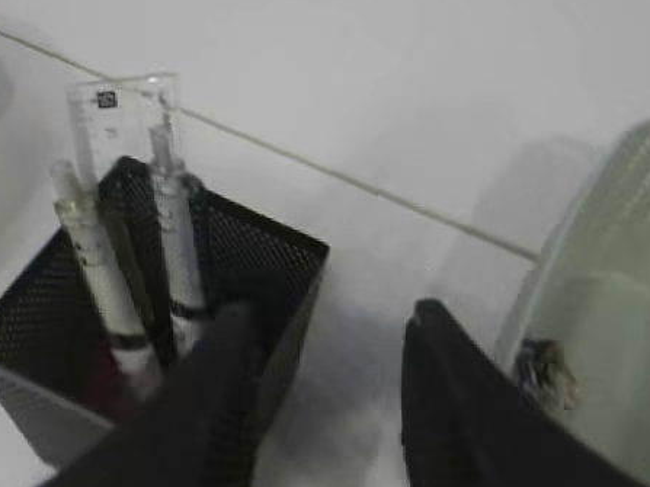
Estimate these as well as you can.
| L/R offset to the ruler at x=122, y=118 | left 5.7 cm |
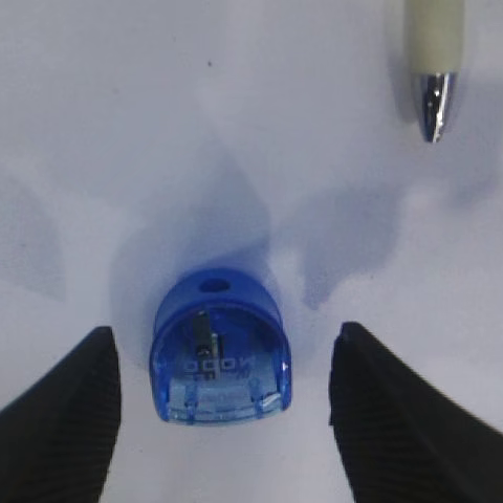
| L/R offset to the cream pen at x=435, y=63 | right 4.7 cm |
